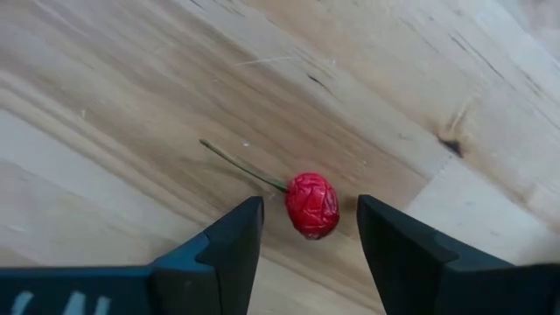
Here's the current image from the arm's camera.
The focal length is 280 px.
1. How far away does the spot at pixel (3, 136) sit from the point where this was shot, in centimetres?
About 9.6 cm from the camera.
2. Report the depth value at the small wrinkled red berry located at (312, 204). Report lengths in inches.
It's about 3.8 in away.
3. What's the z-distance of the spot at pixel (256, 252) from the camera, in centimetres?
Maybe 9.7 cm.
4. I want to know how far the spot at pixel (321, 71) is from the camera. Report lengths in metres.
It's roughly 0.098 m from the lens.
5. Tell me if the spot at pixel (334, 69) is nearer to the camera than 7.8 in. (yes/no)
yes
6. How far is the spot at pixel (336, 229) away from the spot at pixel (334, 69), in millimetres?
I'd say 63 mm.
